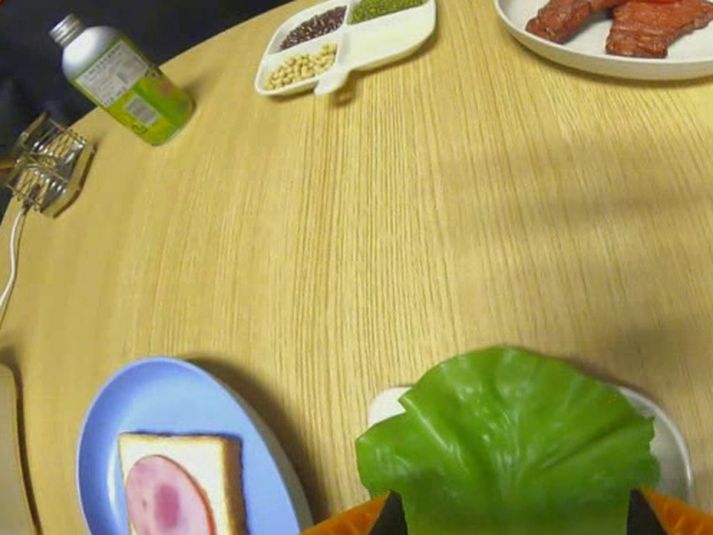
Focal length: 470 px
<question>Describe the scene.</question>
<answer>A light wooden table holds several dishes of food, including a slice of bread topped with pink ham, a large green lettuce leaf and some reddish-brown pieces that look like meat. A divided white dish holds what look like beans or grains, and a silver and green bottle stands near the table's edge. Two orange and black gripper fingers show at the bottom of the view.</answer>
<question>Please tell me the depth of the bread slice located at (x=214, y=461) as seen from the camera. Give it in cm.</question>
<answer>23.1</answer>
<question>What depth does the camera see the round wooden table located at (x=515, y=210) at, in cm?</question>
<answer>24.2</answer>
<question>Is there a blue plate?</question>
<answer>Yes, there is a blue plate on the table.</answer>
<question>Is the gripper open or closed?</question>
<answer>The gripper is open, with its two orange-tipped fingers apart.</answer>
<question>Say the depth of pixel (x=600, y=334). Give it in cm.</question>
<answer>19.2</answer>
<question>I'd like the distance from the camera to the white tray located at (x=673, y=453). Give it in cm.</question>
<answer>14.5</answer>
